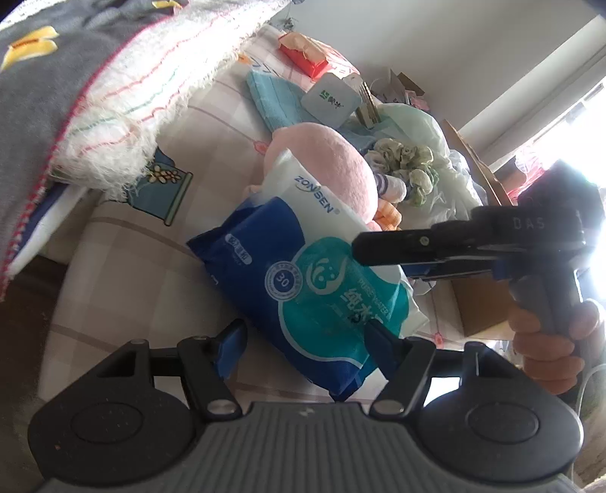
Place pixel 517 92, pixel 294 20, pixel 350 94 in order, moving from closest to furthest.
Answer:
pixel 350 94
pixel 517 92
pixel 294 20

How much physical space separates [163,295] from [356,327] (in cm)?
10.9

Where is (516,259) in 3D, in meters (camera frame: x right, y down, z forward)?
(0.137, 0.001, 0.148)

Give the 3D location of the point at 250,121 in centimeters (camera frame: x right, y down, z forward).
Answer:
(-5.9, -14.4, 26.9)

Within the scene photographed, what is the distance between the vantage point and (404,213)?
28.3 cm

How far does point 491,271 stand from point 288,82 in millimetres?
334

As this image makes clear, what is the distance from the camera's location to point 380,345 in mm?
116

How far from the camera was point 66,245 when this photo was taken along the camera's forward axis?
0.126 meters

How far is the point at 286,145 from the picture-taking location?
0.618 ft

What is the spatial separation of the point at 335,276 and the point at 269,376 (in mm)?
75

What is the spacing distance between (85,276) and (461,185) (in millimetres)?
363

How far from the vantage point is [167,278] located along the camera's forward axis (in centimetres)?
14.9

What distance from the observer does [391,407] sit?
0.197 feet

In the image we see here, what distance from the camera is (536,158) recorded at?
2032 mm

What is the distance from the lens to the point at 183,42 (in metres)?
0.161

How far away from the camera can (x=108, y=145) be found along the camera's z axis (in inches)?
4.03

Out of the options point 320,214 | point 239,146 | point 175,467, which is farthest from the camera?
point 239,146

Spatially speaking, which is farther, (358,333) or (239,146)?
(239,146)

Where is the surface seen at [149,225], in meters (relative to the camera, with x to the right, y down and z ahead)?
(-0.097, -0.020, 0.155)

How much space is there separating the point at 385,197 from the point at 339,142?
80 mm

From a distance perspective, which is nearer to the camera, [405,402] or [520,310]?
[405,402]

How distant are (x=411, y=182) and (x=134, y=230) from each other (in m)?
0.244

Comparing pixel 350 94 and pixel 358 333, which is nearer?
pixel 358 333
